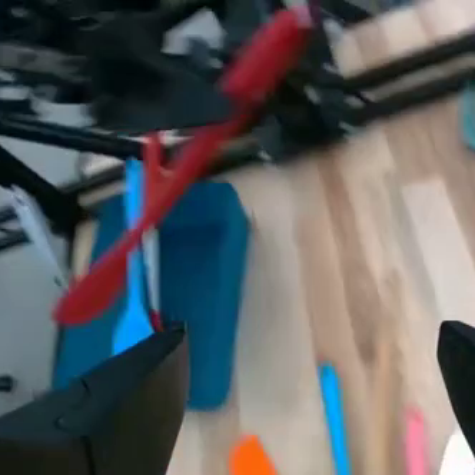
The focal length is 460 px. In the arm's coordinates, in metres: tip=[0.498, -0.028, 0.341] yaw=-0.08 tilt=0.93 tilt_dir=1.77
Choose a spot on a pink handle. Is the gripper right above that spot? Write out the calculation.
Pink handle: pixel (415, 448)
Where the gripper would land: (428, 470)
Offset right in the image ≈ -0.007 m
Offset up in the image ≈ 0.017 m
Image right, in the arm's axes = (cos(yaw), sin(yaw)) = (cos(-0.08), sin(-0.08)) = (0.997, -0.080)
Image up, in the arm's axes = (-sin(yaw), cos(yaw)) = (0.080, 0.997)
Move = offset right × image right + offset up × image up = -0.007 × (0.997, -0.080) + 0.017 × (0.080, 0.997) = (-0.006, 0.018) m
New position = tip + move = (0.498, -0.028) + (-0.006, 0.018) = (0.492, -0.010) m
Length of the move = √((-0.006)² + 0.018²) = 0.019 m
Lined up (within 0.02 m)? 0.019 < 0.02, so yes
